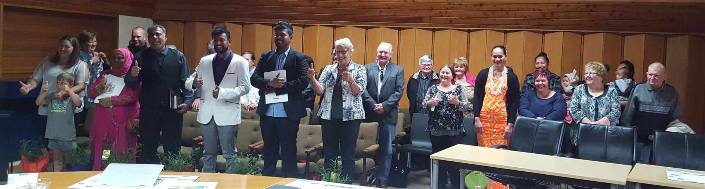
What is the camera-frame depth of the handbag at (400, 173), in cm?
484.4
